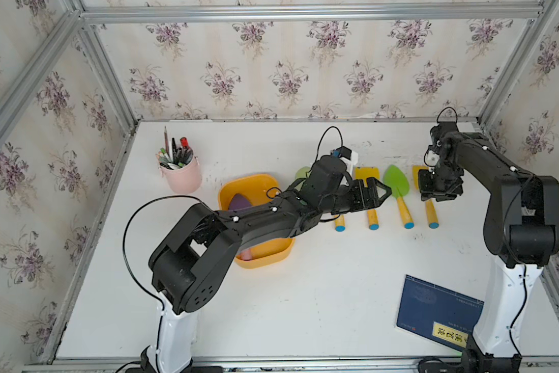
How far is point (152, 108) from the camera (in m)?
1.231
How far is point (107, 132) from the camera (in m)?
1.139
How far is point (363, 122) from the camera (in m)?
1.260
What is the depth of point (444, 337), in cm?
80.5
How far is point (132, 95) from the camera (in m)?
1.184
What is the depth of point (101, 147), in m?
1.106
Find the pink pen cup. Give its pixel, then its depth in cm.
(178, 164), 95.8 cm
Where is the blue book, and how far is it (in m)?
(448, 316), 0.836 m
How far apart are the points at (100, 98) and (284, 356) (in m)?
0.874
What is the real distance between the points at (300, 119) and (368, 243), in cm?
49.9
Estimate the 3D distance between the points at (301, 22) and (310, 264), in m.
0.645
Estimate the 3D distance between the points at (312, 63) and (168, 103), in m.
0.487
